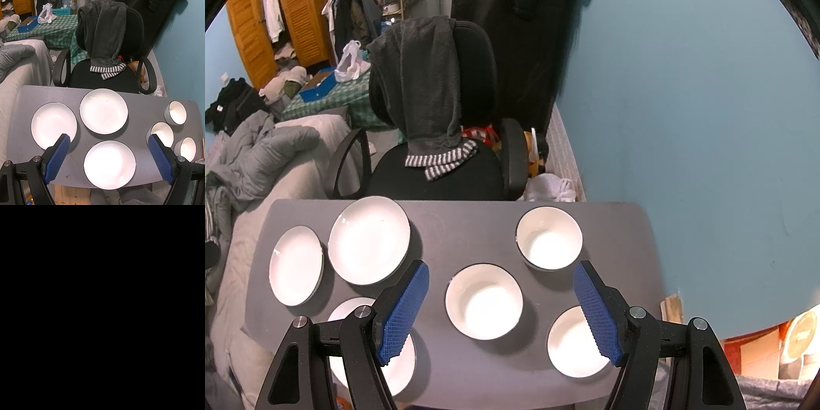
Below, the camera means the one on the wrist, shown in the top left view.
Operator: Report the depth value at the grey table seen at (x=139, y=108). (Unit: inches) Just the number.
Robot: 17
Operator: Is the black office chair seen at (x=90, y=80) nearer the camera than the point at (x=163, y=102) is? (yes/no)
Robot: No.
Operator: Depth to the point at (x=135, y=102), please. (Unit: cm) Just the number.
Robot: 45
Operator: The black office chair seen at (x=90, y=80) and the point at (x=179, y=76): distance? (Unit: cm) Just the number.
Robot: 61
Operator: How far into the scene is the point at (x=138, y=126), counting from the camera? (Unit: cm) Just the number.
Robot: 41
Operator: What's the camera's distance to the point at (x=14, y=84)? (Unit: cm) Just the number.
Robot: 65
